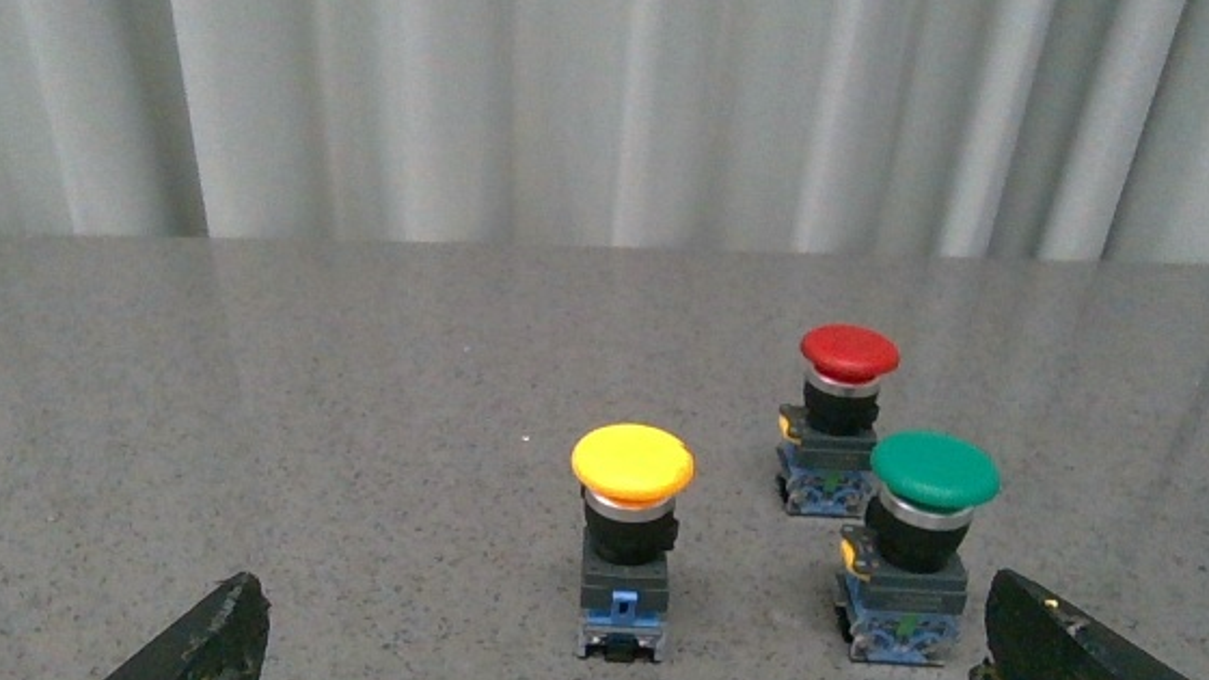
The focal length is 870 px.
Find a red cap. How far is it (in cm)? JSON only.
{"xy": [849, 355], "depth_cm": 33.9}
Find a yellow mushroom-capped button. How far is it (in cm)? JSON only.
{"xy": [629, 463], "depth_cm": 27.4}
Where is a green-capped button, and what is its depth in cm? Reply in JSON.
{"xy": [931, 469], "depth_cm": 26.6}
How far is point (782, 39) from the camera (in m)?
0.62
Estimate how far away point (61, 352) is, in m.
0.51
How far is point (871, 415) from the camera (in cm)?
35.2
